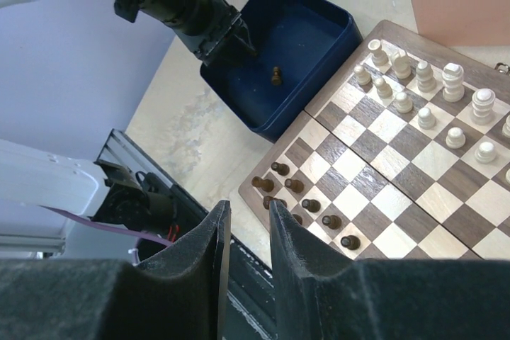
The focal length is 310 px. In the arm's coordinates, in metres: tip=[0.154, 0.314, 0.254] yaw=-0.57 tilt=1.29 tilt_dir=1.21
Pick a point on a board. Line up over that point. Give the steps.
Board: at (488, 214)
Where the gripper would land: (371, 244)
Offset right in the image ~ 0.104 m
Offset up in the image ~ 0.019 m
Image right, in the arm's axes = (cos(yaw), sin(yaw)) = (cos(-0.57), sin(-0.57)) = (0.842, -0.540)
Image up, in the arm's axes = (-sin(yaw), cos(yaw)) = (0.540, 0.842)
Move = offset right * image right + offset up * image up = 0.104 * (0.842, -0.540) + 0.019 * (0.540, 0.842) = (0.098, -0.040) m
Target = tip + move = (0.154, 0.314) + (0.098, -0.040) = (0.252, 0.274) m
Length of the move = sqrt(0.098**2 + (-0.040)**2) = 0.106 m
Lined up before moving (within 0.02 m)? 0.106 >= 0.02, so no
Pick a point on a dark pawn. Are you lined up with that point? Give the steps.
Dark pawn: at (281, 168)
Where the gripper would land: (371, 244)
Offset right in the image ~ -0.091 m
Offset up in the image ~ 0.096 m
Image right, in the arm's axes = (cos(yaw), sin(yaw)) = (cos(-0.57), sin(-0.57)) = (0.842, -0.540)
Image up, in the arm's axes = (-sin(yaw), cos(yaw)) = (0.540, 0.842)
Move = offset right * image right + offset up * image up = -0.091 * (0.842, -0.540) + 0.096 * (0.540, 0.842) = (-0.025, 0.130) m
Target = tip + move = (0.154, 0.314) + (-0.025, 0.130) = (0.129, 0.444) m
Length of the move = sqrt((-0.025)**2 + 0.130**2) = 0.132 m
Lined up (within 0.02 m)? 0.132 >= 0.02, so no
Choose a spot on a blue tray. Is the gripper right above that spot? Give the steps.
Blue tray: at (306, 37)
Where the gripper would land: (371, 244)
Offset right in the image ~ -0.059 m
Offset up in the image ~ 0.303 m
Image right, in the arm's axes = (cos(yaw), sin(yaw)) = (cos(-0.57), sin(-0.57)) = (0.842, -0.540)
Image up, in the arm's axes = (-sin(yaw), cos(yaw)) = (0.540, 0.842)
Move = offset right * image right + offset up * image up = -0.059 * (0.842, -0.540) + 0.303 * (0.540, 0.842) = (0.114, 0.287) m
Target = tip + move = (0.154, 0.314) + (0.114, 0.287) = (0.268, 0.601) m
Length of the move = sqrt(0.114**2 + 0.287**2) = 0.309 m
Lined up (within 0.02 m)? 0.309 >= 0.02, so no
